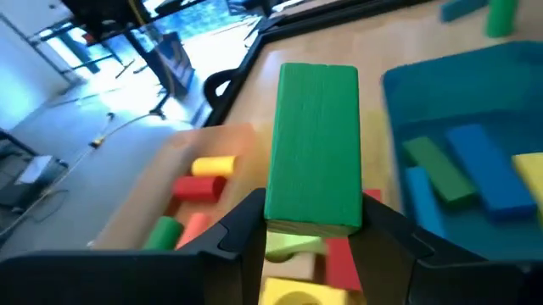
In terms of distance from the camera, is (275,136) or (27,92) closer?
(275,136)

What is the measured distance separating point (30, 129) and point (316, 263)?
4.663 metres

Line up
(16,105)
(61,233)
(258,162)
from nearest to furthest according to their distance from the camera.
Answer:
(258,162)
(61,233)
(16,105)

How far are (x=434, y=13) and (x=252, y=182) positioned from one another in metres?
0.410

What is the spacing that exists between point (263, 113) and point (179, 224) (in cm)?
20.7

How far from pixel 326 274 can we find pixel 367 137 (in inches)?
6.32

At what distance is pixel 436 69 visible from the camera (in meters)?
0.259

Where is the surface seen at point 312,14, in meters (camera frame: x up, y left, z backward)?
(0.301, -0.082, -0.585)

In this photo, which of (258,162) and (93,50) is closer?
(258,162)

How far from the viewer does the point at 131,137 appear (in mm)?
2442

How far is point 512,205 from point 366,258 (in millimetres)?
181

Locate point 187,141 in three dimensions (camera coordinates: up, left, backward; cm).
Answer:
(1.7, 11.0, -34.8)

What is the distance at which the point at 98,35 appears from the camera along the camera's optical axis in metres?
2.032

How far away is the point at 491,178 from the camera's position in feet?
0.697

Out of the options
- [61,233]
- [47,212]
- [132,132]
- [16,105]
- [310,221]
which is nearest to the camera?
[310,221]

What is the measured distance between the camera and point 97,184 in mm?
2124

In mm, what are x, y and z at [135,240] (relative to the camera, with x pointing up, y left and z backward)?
(-90, 147, -290)

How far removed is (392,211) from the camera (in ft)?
0.273

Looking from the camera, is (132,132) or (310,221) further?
(132,132)

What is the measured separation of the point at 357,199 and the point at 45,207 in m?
2.818

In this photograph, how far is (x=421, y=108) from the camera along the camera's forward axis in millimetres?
287

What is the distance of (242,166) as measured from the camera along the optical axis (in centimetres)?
25.5

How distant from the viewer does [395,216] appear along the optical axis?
0.261ft
